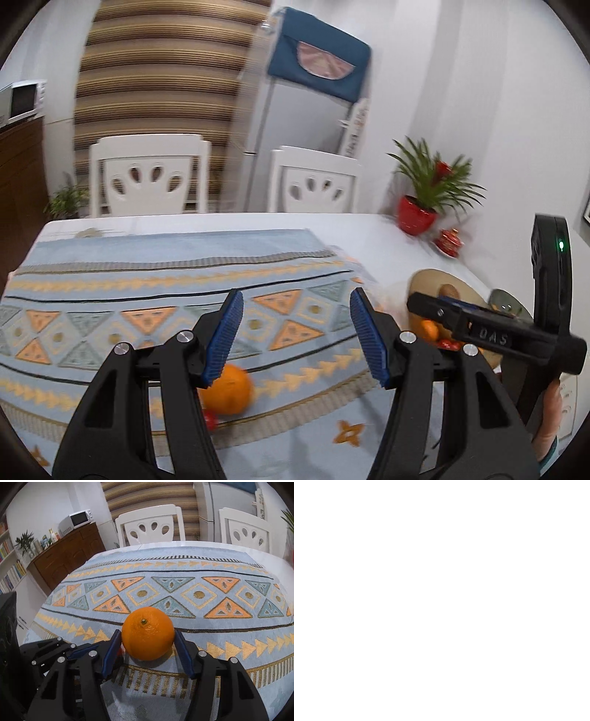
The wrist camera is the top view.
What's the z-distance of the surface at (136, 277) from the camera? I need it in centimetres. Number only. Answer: 28.9
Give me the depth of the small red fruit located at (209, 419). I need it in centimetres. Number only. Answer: 15.9
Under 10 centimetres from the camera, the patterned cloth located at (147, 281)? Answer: no
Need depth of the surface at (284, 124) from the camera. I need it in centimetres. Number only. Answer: 105.0
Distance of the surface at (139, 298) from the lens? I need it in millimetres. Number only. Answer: 263
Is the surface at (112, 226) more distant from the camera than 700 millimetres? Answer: no
